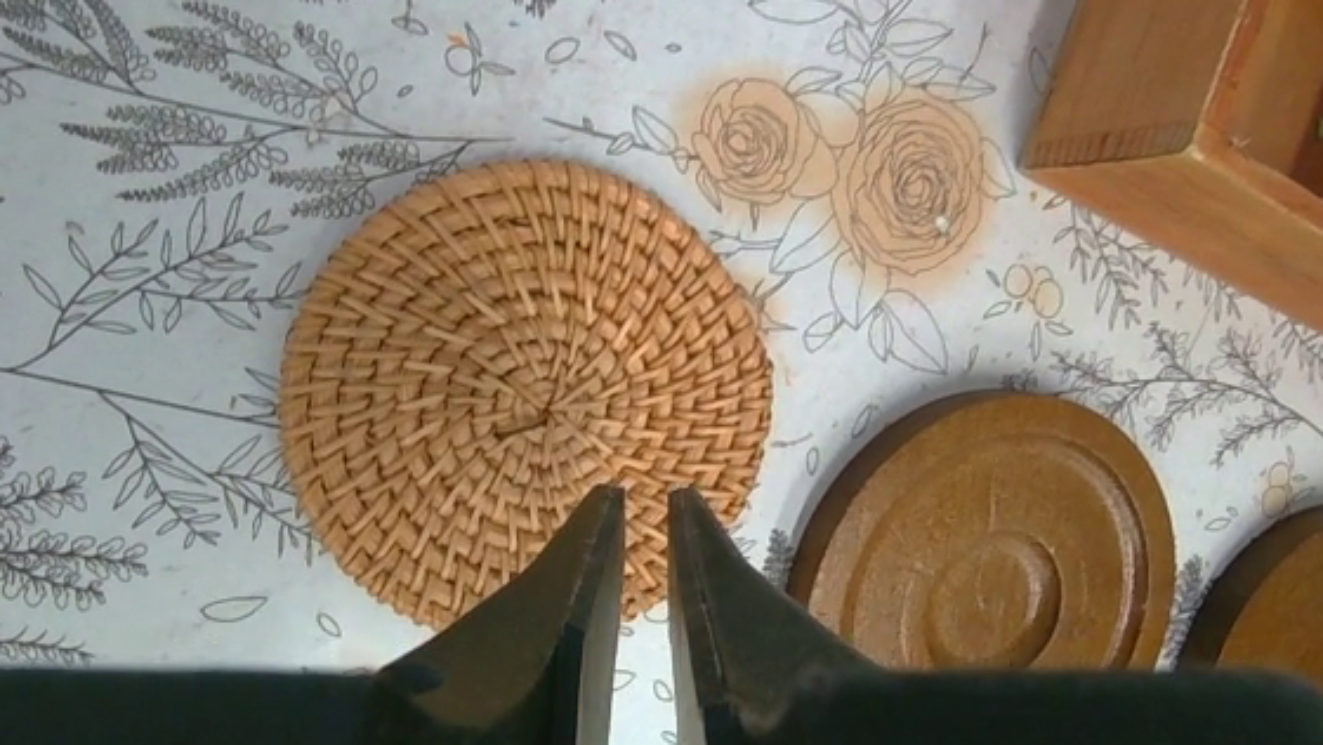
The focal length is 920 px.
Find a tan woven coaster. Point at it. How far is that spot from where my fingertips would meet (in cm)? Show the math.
Where the fingertips would meet: pixel (640, 504), depth ≈ 14.9 cm
Tan woven coaster: pixel (524, 340), depth ≈ 17.9 cm
Forward = object depth − fingertip depth = 17.9 − 14.9 = 3.0 cm
Right of the fingertips ≈ -2.3 cm
Down from the fingertips ≈ -2.8 cm
Straight-line distance = √(forward² + right² + down²) = √(3.0² + (-2.3)² + (-2.8)²) = 4.7 cm
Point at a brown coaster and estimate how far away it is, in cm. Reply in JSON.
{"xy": [996, 536], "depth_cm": 22.3}
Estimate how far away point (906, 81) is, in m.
0.205
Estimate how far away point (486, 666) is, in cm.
7.7
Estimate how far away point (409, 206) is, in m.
0.168
